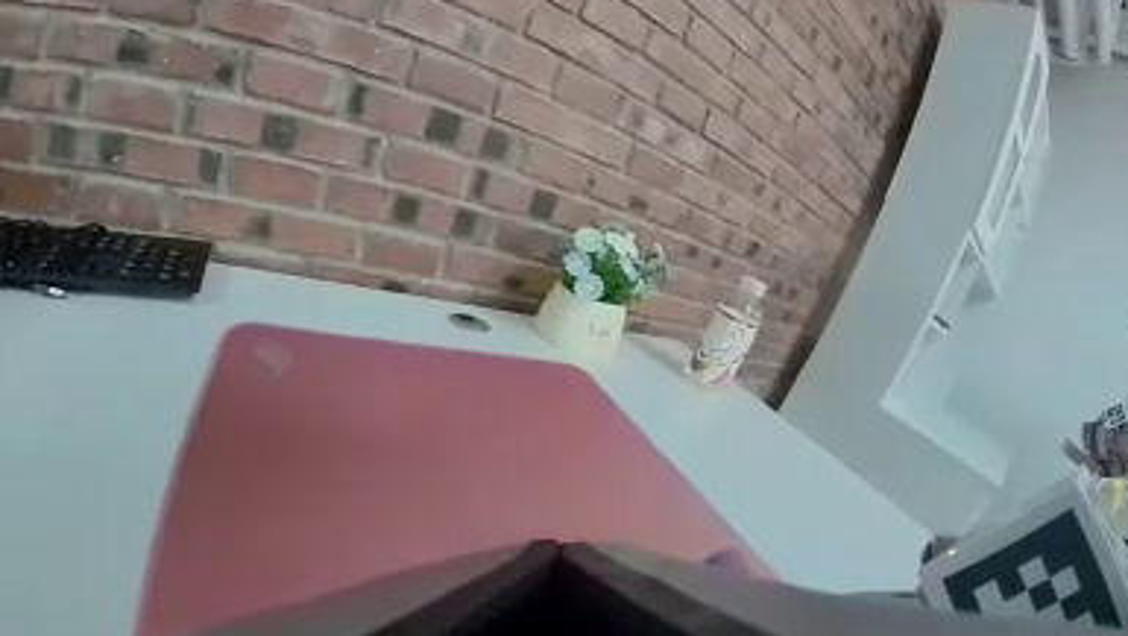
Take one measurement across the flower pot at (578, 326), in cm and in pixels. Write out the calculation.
True size ≈ 12.2 cm
Edges: (541, 311), (620, 341)
Size in pixels = √((620 − 541)² + (341 − 311)²) = 85 px
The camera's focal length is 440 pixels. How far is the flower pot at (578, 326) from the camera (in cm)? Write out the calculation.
Distance from the camera = focal length × true size / size in pixels = 440 × 12.2 / 85 = 63.2 cm
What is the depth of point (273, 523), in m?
0.207
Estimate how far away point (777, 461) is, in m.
0.512
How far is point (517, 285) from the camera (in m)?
0.701
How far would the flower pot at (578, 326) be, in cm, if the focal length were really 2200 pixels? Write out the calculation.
Distance from the camera = focal length × true size / size in pixels = 2200 × 12.2 / 85 = 315.8 cm
